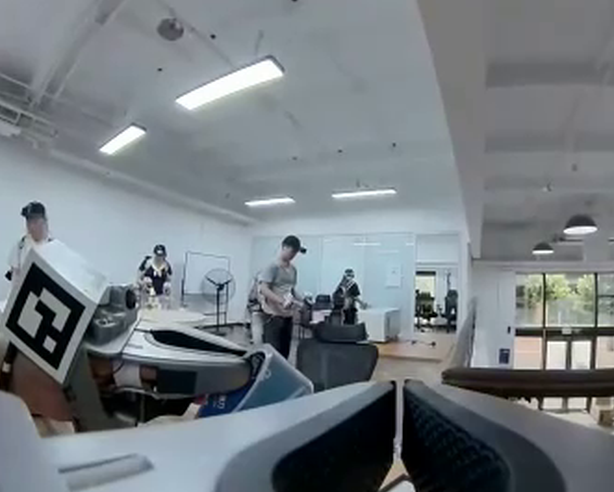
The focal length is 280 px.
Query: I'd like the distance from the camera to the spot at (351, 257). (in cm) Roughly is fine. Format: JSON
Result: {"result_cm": 600}
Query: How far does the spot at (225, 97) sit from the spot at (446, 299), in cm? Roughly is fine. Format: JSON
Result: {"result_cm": 522}
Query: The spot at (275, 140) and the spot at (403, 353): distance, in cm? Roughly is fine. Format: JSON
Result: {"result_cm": 440}
